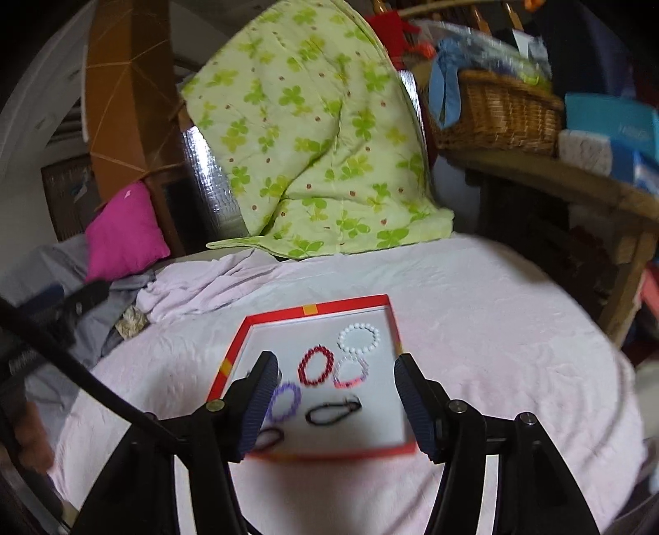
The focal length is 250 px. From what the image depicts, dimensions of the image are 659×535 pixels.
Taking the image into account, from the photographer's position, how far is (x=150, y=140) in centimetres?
71.0

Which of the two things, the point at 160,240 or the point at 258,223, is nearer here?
the point at 160,240

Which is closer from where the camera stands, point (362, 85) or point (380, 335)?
point (380, 335)

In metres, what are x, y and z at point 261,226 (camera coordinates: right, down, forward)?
(-0.280, -0.247, 0.931)

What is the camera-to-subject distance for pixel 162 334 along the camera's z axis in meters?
0.54

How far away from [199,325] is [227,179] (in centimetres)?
65.6

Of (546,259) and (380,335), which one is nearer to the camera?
(380,335)

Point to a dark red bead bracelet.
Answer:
(316, 365)

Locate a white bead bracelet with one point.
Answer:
(358, 338)

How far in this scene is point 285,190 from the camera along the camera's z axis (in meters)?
0.87

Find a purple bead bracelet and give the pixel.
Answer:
(284, 401)

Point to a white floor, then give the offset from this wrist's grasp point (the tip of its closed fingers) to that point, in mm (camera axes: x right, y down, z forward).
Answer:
(327,282), offset (-16, -54, 445)

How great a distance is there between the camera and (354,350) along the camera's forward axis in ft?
1.20

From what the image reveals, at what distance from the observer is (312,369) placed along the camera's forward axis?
35.0cm

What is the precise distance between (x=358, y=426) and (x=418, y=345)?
0.16m

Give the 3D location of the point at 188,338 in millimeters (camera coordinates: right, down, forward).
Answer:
(-325, 107, 491)

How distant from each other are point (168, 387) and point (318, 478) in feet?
1.06

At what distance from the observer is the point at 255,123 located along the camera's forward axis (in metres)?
0.78

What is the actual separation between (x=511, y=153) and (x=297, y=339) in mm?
609

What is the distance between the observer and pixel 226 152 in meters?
0.84

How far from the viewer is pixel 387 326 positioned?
1.293 ft
